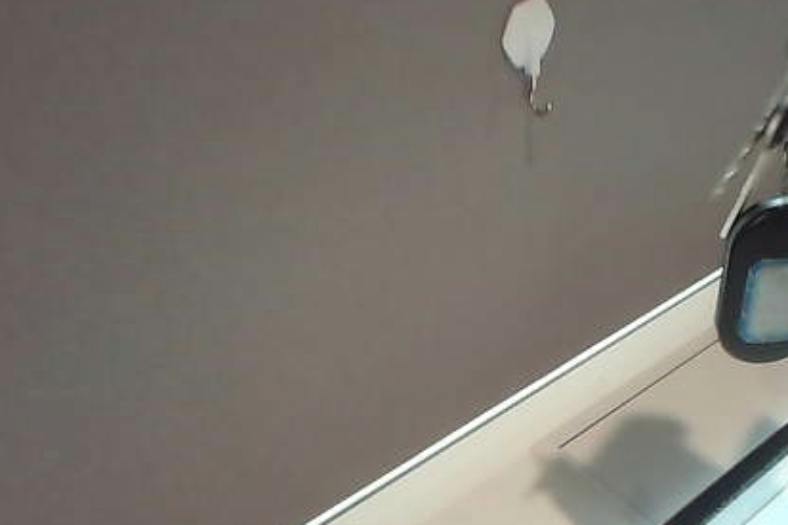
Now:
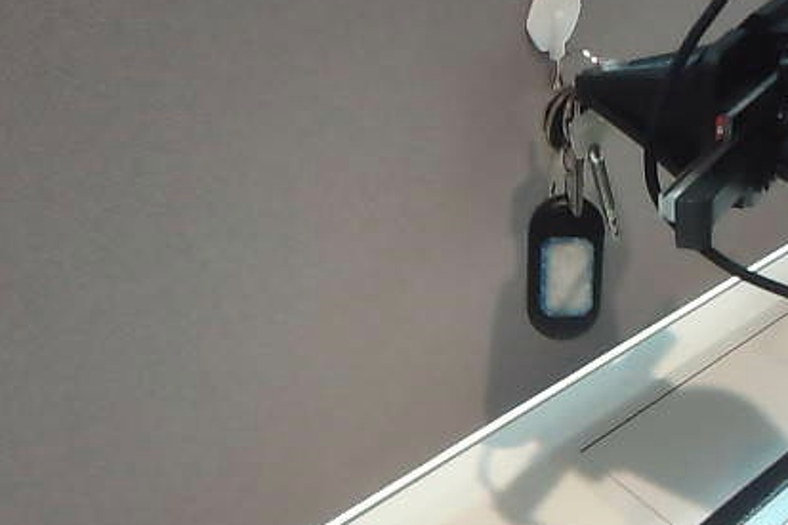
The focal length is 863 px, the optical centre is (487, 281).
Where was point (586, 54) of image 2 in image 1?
[562, 72]
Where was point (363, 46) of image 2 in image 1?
[344, 67]
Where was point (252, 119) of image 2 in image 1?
[239, 138]
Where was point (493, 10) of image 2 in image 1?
[469, 29]
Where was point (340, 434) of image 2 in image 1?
[327, 433]
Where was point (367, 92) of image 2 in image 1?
[348, 109]
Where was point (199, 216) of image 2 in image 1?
[189, 230]
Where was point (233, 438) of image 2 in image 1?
[224, 439]
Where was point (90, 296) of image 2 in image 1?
[86, 308]
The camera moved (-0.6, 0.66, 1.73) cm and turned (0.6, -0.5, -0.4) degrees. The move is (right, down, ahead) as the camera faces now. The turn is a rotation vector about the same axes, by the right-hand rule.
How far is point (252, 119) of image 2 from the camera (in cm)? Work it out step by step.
In image 1: (239, 138)
Lens distortion: small
Without the rotation = (239, 138) rotated by (-0.6, 0.5, 0.4) degrees = (249, 146)
Parallax in y = 146 − 119 = 27 px
Pixels from centre = 146 − 281 = -135 px
Depth = (focal length × move down − pixels from centre × move ahead) ÷ parallax = (863 × 0.66 − (-135) × 1.73) ÷ 27 = (569.58 − (-233.55)) ÷ 27 = 803.13 ÷ 27 = 29.7 cm
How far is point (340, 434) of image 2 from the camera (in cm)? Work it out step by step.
In image 1: (327, 433)
Lens distortion: small
Without the rotation = (327, 433) rotated by (-0.6, 0.5, 0.4) degrees = (333, 441)
Parallax in x = 333 − 340 = -7 px, too small to triangulate
Estimated depth ≈ 41.5 cm
